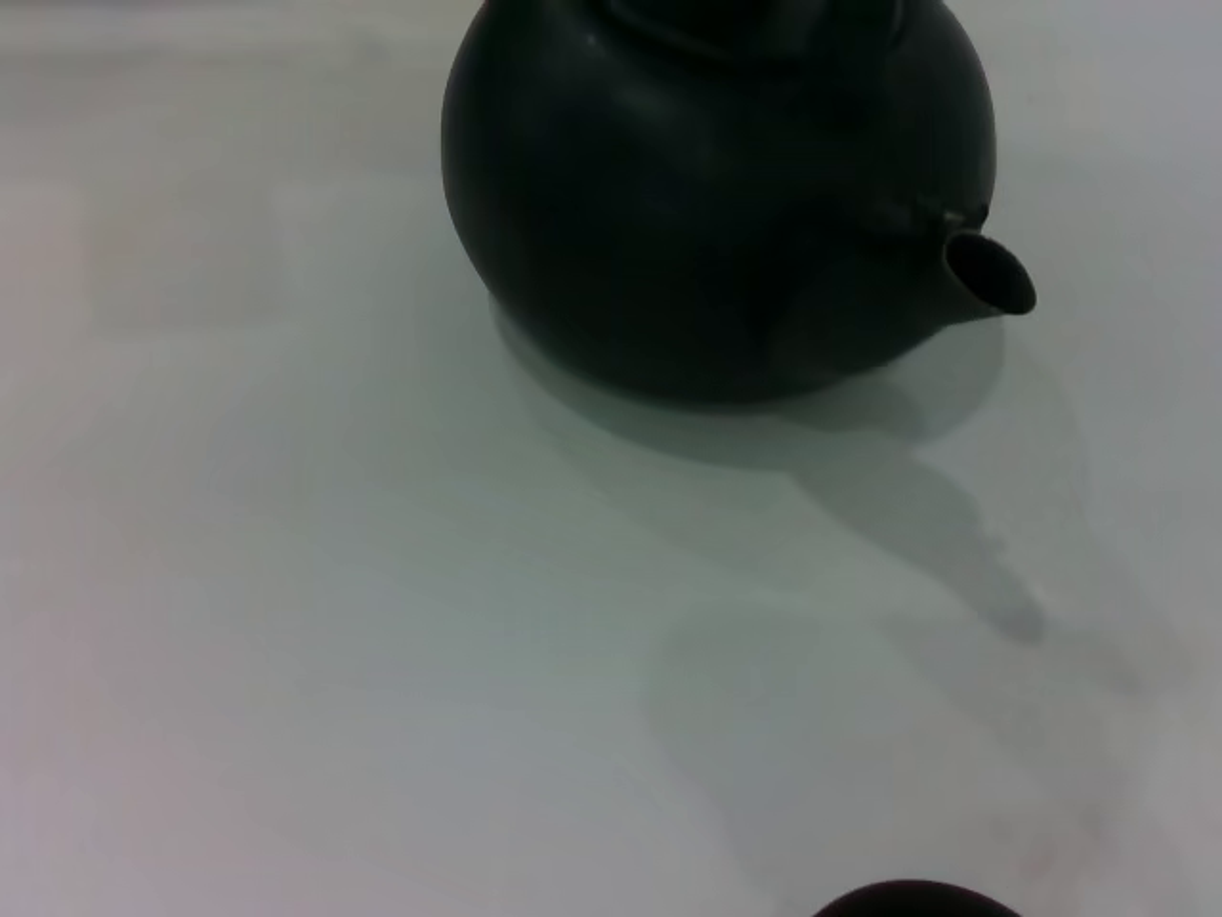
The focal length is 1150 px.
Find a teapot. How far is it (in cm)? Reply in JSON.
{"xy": [722, 201], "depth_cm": 21.7}
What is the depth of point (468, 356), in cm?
27.7
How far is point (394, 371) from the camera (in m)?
0.272
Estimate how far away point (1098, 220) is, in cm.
33.2
